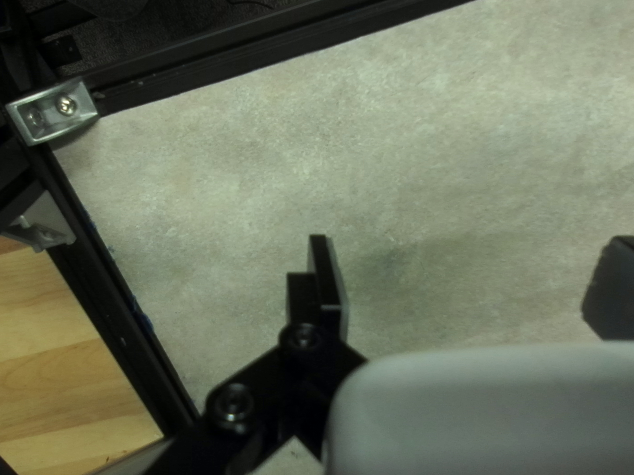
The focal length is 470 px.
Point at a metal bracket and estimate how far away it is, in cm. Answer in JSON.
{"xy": [54, 111], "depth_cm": 21.4}
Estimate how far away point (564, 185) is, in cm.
24.7
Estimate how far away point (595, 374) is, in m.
0.076
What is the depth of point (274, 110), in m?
0.223
